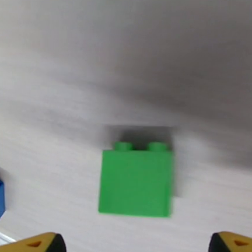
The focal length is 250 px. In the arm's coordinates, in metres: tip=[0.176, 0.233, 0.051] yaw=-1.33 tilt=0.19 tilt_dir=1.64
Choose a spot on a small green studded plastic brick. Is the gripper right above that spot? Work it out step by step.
Small green studded plastic brick: pixel (136, 182)
Where the gripper would land: (160, 184)
Error right in the picture ≈ -0.008 m
Error up in the picture ≈ 0.016 m
Picture right, in the arm's axes = (cos(yaw), sin(yaw)) = (cos(-1.33), sin(-1.33)) = (0.238, -0.971)
Picture up, in the arm's axes = (-sin(yaw), cos(yaw)) = (0.971, 0.238)
Move = error right * picture right + error up * picture up = -0.008 * (0.238, -0.971) + 0.016 * (0.971, 0.238) = (0.014, 0.012) m
New position = tip + move = (0.176, 0.233) + (0.014, 0.012) = (0.190, 0.245) m
Length of the move = sqrt(0.014^2 + 0.012^2) = 0.018 m
Lined up (within 0.02 m)? 0.018 < 0.02, so yes
